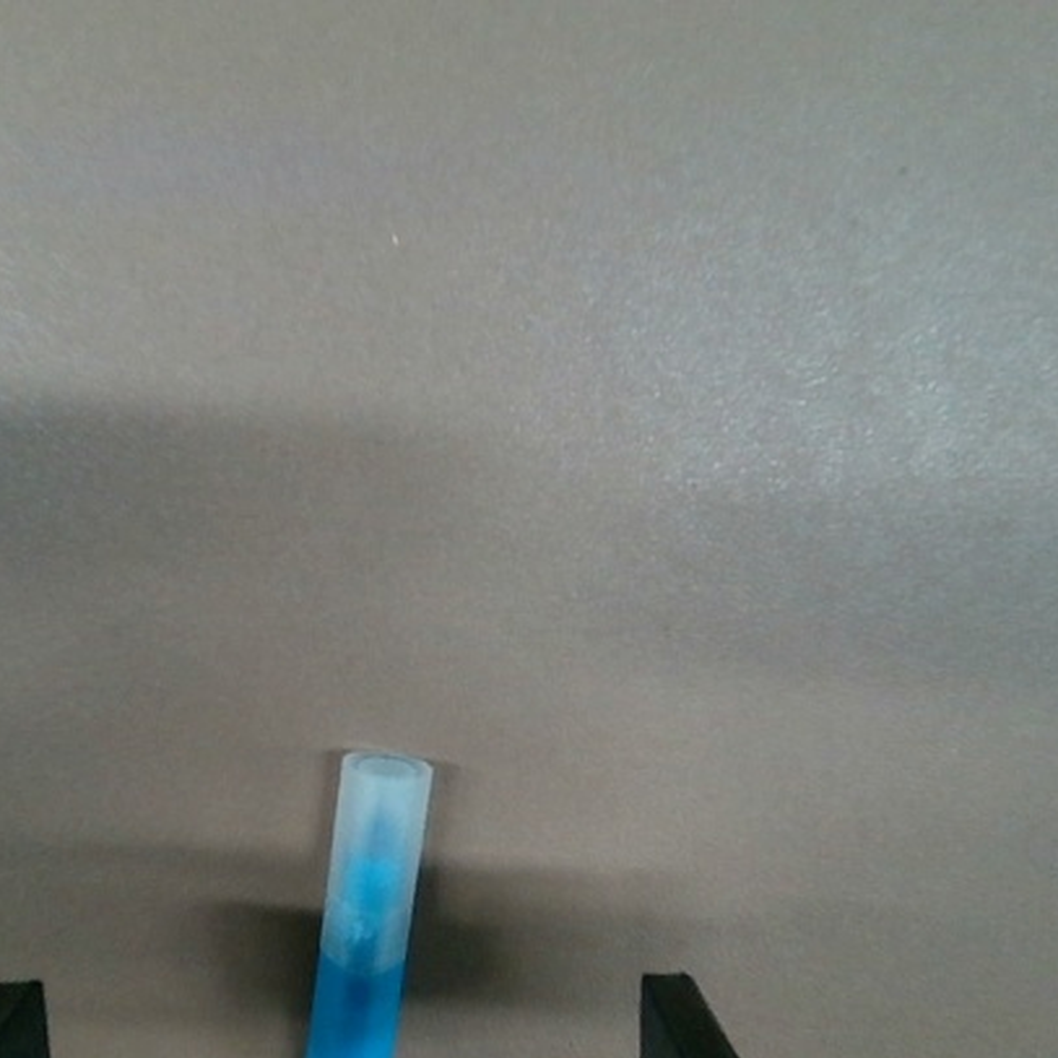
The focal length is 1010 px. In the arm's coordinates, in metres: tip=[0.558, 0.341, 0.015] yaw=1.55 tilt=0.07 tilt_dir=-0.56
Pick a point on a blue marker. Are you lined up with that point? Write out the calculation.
Blue marker: at (367, 895)
Spot straight below the gripper: (350, 966)
Offset right in the picture ≈ 0.003 m
Offset up in the picture ≈ 0.012 m
Picture right, in the arm's axes = (cos(yaw), sin(yaw)) = (cos(1.55), sin(1.55)) = (0.021, 1.000)
Picture up, in the arm's axes = (-sin(yaw), cos(yaw)) = (-1.000, 0.021)
Move = offset right * picture right + offset up * picture up = 0.003 * (0.021, 1.000) + 0.012 * (-1.000, 0.021) = (-0.012, 0.003) m
Goal = tip + move = (0.558, 0.341) + (-0.012, 0.003) = (0.546, 0.344) m
Length of the move = sqrt((-0.012)^2 + 0.003^2) = 0.012 m
Lined up (within 0.02 m)? 0.012 < 0.02, so yes
